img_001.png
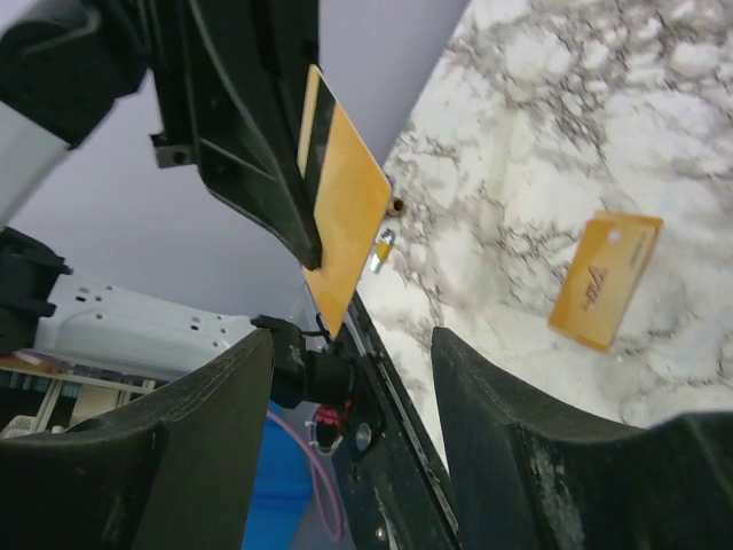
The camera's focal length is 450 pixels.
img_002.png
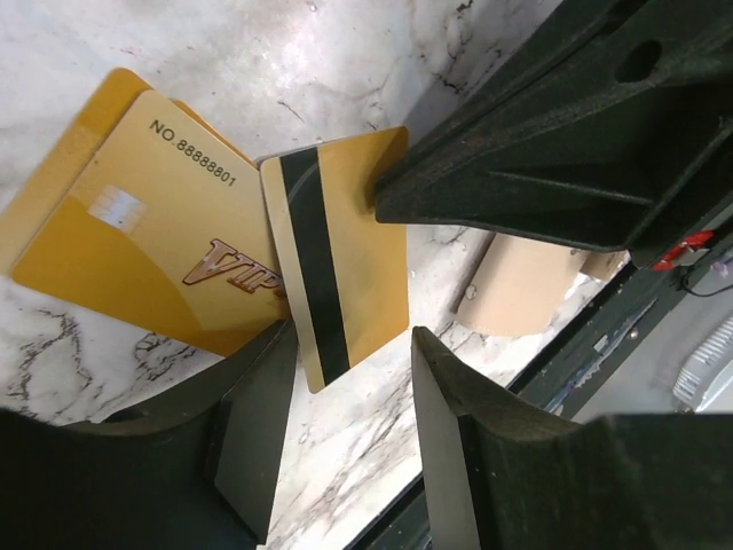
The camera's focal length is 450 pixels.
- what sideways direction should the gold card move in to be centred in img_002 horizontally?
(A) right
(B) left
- A
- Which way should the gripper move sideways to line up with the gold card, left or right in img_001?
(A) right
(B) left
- A
